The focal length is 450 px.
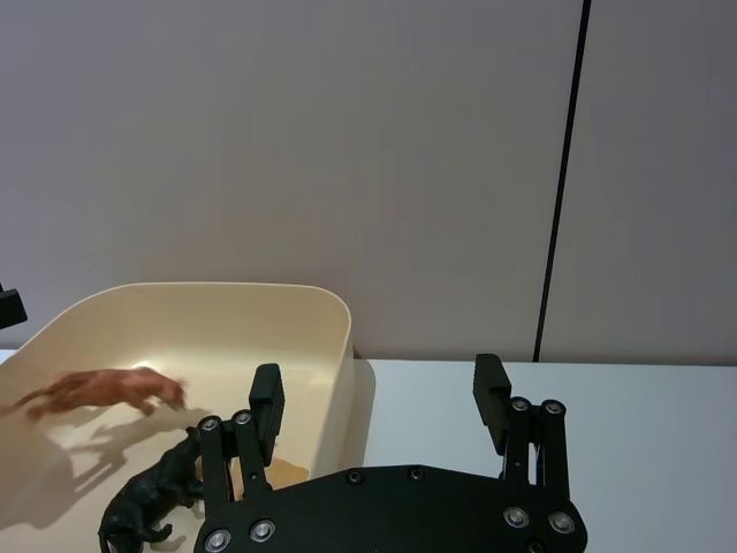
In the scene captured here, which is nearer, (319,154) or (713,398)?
(319,154)

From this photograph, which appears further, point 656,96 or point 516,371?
point 516,371

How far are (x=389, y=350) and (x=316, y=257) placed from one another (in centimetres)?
11.5

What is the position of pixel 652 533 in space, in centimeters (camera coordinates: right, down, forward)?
(17.5, 16.1, 27.9)

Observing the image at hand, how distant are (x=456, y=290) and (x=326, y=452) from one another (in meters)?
0.164

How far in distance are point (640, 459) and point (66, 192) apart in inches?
18.83

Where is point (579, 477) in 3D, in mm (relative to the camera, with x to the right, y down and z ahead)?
(144, 139, 310)

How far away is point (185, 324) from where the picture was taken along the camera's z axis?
405mm

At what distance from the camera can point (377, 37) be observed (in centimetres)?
26.6

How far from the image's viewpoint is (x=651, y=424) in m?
0.338

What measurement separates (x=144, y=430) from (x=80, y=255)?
16.3 cm

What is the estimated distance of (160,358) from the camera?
1.386 ft

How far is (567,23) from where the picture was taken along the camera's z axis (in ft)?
0.820

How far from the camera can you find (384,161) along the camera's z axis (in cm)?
31.1

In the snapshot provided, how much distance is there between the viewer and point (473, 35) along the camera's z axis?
10.20 inches

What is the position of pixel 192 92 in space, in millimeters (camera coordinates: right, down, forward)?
(-118, -122, 298)

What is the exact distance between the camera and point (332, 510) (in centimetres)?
10.1

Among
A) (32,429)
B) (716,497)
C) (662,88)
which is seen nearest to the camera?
(662,88)

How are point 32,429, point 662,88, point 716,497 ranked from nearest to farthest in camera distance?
point 662,88 < point 716,497 < point 32,429

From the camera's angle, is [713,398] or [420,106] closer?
[420,106]

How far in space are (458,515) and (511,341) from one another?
12.12 inches

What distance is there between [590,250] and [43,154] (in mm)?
417

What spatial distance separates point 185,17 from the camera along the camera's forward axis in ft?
0.891
